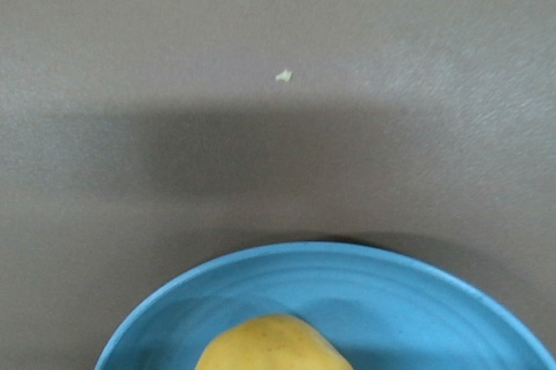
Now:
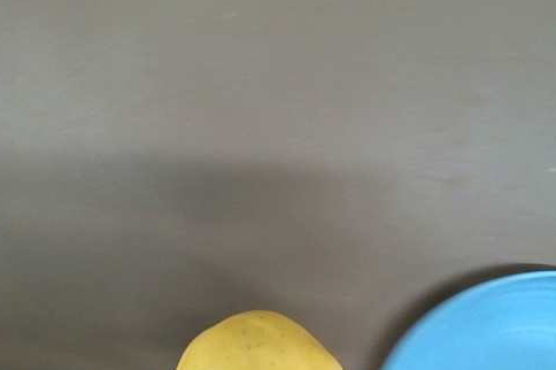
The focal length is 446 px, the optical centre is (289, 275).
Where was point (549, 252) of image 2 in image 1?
[298, 212]
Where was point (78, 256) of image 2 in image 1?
out of view
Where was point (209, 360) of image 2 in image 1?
moved
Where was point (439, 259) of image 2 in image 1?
[147, 241]
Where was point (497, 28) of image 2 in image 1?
out of view
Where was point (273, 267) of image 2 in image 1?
out of view
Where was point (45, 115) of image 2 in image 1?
out of view
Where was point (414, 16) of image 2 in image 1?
out of view
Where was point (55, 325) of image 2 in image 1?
out of view
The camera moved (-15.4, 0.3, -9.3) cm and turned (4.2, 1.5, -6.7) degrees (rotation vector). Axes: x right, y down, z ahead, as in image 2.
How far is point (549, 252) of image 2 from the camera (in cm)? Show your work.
Same point in image 1: (298, 212)
Lens distortion: small
With the camera's turn undone = (298, 212) rotated by (-4.2, -1.5, 6.7) degrees = (292, 246)
Shift in x = 292 - 549 = -257 px
Pixels from centre = 292 - 289 = 3 px
Depth = (focal length * move right - pixels from centre * move ahead) / shift = (446 * (-15.4) - 3 * (-9.3)) / (-257) = (-6868.4 - (-27.9)) / (-257) = -6840.5 / (-257) = 26.6 cm
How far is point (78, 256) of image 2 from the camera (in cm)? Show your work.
Same point in image 1: out of view, so can't triangulate
Depth ~ 31.2 cm
